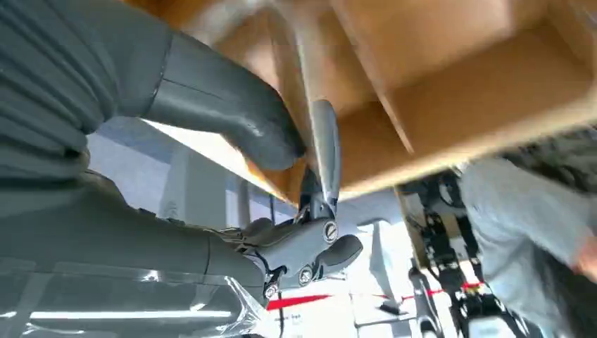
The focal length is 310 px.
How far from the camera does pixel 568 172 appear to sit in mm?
579

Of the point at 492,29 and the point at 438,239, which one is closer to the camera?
the point at 492,29

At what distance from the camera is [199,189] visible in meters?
1.193

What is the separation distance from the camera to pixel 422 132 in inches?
8.00

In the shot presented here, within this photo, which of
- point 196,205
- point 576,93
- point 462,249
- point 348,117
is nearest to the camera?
point 576,93

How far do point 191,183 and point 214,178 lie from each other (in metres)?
0.121

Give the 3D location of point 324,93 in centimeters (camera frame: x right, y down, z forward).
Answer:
(1.9, -5.7, 22.5)

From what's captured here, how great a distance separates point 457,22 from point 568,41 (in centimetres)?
6.0

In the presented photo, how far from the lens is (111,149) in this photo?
5.172 feet

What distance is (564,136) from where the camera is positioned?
23.54 inches

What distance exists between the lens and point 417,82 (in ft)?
0.718

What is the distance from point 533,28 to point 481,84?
0.149ft

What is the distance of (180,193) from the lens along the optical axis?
114.8 cm

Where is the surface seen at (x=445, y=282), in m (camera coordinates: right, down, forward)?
(0.767, 0.586, 1.588)

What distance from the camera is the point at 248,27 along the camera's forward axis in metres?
0.174

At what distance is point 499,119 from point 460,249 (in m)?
1.721

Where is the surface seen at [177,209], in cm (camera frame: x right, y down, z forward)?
(-45.0, 14.2, 112.7)

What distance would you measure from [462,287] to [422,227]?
15.18 inches

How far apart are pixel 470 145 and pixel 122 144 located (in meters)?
1.720

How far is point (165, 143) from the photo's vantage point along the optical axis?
161.7 cm

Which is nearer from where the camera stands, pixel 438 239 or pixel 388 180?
pixel 388 180

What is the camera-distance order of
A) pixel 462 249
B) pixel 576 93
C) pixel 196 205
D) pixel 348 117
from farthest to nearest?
pixel 462 249 → pixel 196 205 → pixel 348 117 → pixel 576 93

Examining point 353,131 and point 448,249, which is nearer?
point 353,131
